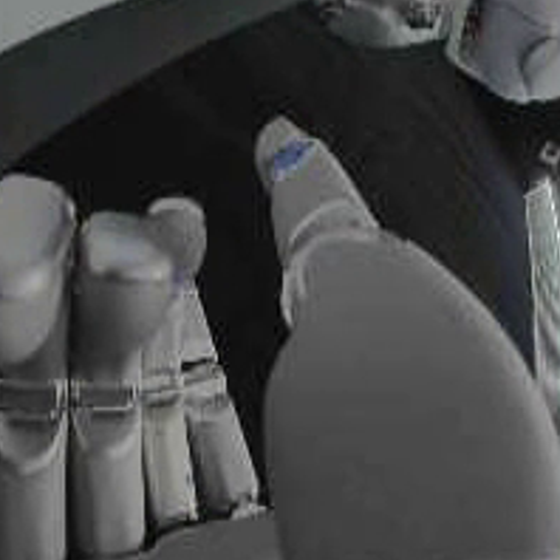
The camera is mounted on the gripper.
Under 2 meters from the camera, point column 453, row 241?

Yes.

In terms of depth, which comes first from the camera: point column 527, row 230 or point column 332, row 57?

Point column 332, row 57.

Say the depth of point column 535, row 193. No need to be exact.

2.5 meters.

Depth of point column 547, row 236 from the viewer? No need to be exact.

2.2 meters.

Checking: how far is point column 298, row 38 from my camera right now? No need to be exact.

1.2 meters.

